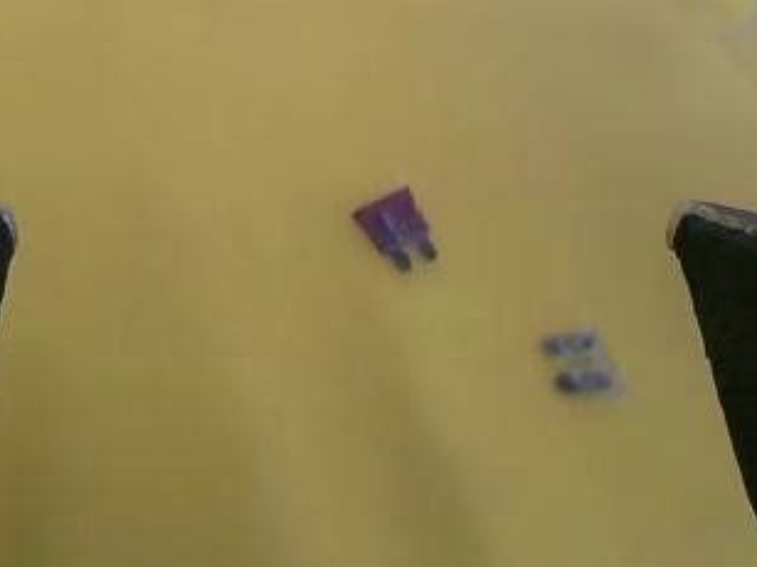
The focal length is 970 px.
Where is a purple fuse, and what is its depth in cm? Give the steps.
Position in the image: (390, 220)
Edges: (380, 200), (410, 262)
Size in the image = sqrt((410 - 380)**2 + (262 - 200)**2) = 69 px
Real size ~ 1.7 cm
Distance = focal length * real size / size in the image = 970 * 1.7 / 69 = 23.9 cm
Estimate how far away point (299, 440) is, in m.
0.188
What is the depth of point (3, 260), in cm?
9.9
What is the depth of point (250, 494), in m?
0.175
